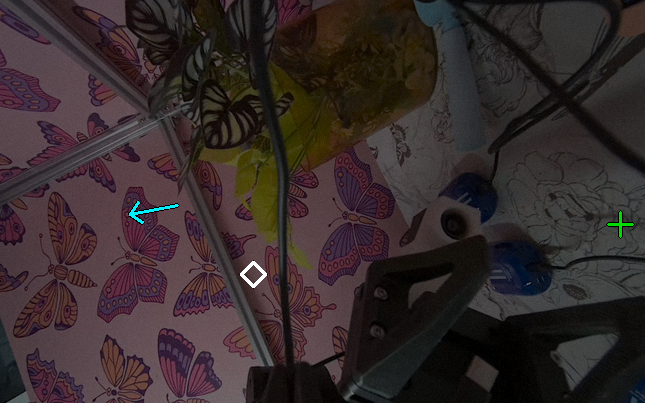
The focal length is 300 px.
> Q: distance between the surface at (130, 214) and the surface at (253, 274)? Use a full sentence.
The actual distance between the surface at (130, 214) and the surface at (253, 274) is close to 32.9 centimetres.
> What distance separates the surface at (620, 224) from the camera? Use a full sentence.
Relative to the camera, the surface at (620, 224) sits at a depth of 24.0 centimetres.
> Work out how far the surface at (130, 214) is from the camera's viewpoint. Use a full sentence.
The surface at (130, 214) sits 68.7 centimetres from the camera.
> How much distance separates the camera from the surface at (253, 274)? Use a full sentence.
The scene depth at the surface at (253, 274) is 69.5 centimetres.
